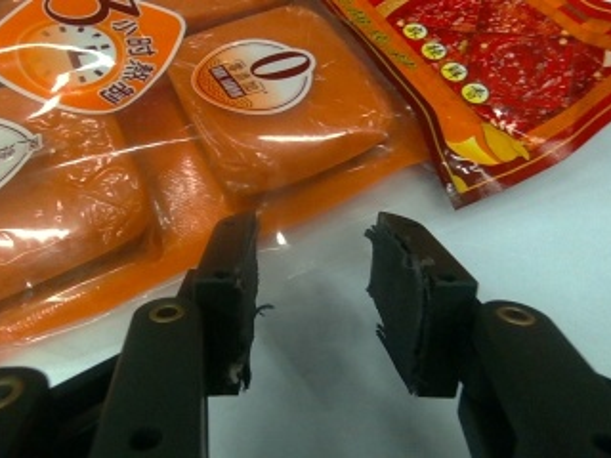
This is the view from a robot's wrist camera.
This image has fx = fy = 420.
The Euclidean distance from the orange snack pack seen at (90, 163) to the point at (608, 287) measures 16.2 cm.
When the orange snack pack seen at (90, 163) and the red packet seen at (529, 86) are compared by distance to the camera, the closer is the orange snack pack.
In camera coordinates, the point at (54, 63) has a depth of 11.8 cm.
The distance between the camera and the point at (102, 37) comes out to 12.4 cm.
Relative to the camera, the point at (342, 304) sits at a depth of 12.5 cm.
